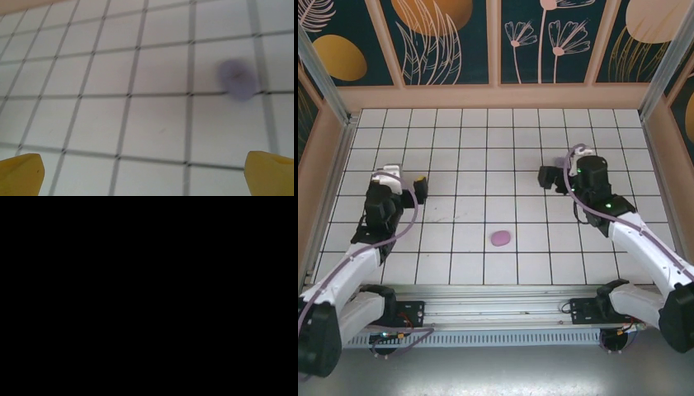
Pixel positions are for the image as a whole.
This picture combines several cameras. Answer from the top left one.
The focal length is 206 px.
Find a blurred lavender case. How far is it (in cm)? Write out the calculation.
Location: (238, 79)
Endpoints: (223, 89), (251, 69)
Apparent size = √((251 − 223)² + (89 − 69)²) = 34 px
Actual size ≈ 4.2 cm
Distance from the camera = focal length × actual size / apparent size = 206 × 4.2 / 34 = 25.4 cm
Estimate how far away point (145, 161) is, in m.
0.282
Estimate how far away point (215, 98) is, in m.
0.291
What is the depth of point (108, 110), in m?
0.343
